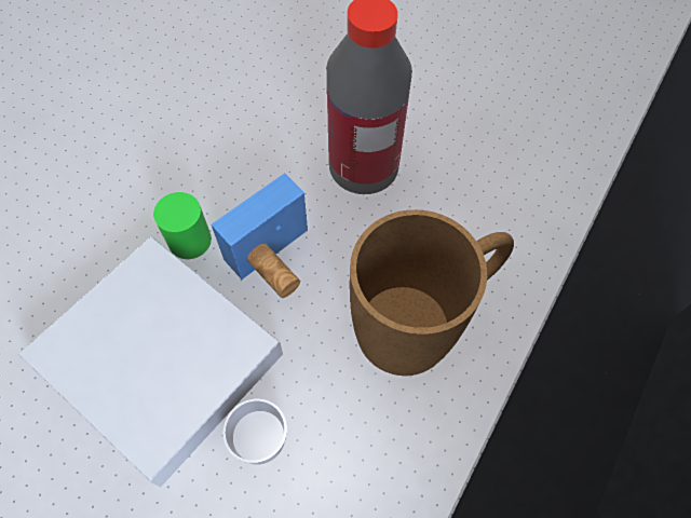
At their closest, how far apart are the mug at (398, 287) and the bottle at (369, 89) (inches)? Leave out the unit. 3.0
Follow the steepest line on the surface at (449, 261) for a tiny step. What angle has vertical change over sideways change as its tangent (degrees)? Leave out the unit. 88
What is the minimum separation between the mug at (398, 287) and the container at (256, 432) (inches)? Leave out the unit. 2.6
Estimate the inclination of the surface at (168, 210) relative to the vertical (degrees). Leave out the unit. 90
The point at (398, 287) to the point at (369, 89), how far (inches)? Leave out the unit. 5.6
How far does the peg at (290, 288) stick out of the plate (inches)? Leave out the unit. 1.4
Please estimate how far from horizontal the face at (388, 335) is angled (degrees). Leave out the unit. 90
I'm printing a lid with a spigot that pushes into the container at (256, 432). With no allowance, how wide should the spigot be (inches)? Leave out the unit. 1.4
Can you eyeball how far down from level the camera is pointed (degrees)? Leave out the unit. 64
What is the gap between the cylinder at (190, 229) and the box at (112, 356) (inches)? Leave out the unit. 0.2
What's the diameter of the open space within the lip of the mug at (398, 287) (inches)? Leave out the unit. 2.8
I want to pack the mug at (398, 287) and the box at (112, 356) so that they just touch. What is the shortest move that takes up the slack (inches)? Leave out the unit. 1.9
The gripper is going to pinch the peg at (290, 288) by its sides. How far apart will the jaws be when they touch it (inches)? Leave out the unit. 0.7
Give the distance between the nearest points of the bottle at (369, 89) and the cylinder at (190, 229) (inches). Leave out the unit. 4.1
